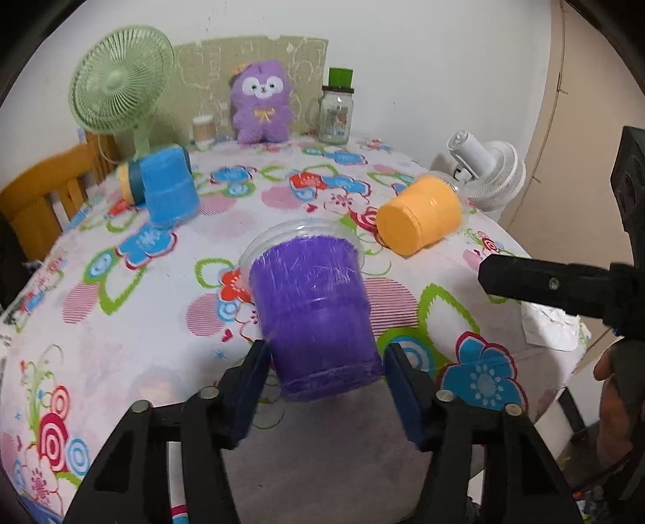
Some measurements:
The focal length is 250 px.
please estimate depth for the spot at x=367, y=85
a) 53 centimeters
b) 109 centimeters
a
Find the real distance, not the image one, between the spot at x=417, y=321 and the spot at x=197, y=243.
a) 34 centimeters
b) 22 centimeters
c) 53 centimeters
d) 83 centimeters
b
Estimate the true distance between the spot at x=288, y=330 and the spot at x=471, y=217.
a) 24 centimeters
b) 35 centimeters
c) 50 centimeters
b
